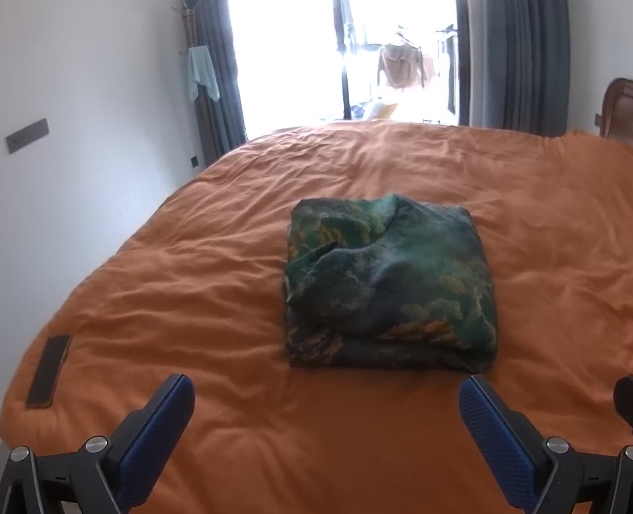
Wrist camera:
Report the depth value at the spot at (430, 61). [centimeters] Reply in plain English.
Relative to the camera, the spot at (430, 61) sits at a depth of 228.8 cm.

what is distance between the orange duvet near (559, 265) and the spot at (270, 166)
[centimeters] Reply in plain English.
The 3D distance between the orange duvet near (559, 265) and the spot at (270, 166) comes to 87.8 cm.

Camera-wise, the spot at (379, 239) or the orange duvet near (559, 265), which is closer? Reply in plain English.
Of the spot at (379, 239) and the orange duvet near (559, 265), nearest the camera position is the spot at (379, 239).

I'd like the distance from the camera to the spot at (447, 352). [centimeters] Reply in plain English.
The spot at (447, 352) sits 32.7 cm from the camera.

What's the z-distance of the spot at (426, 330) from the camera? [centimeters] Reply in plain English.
The camera sees the spot at (426, 330) at a depth of 31.3 cm.

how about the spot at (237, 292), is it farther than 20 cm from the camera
Yes.

